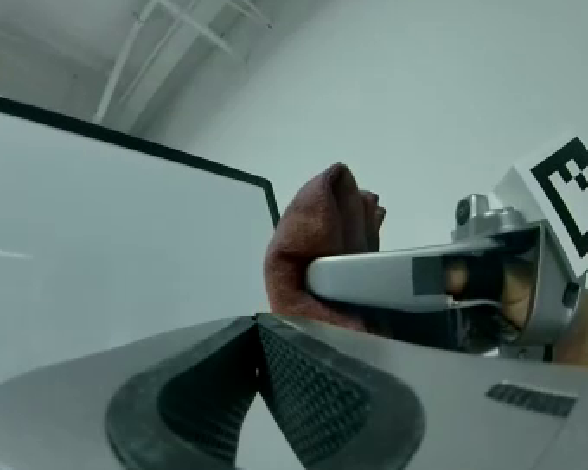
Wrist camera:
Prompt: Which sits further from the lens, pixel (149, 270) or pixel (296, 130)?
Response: pixel (296, 130)

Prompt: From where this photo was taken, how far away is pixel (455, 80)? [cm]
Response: 74.1 cm

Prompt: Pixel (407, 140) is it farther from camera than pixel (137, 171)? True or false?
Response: true

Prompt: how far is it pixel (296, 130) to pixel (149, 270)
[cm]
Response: 102.7 cm

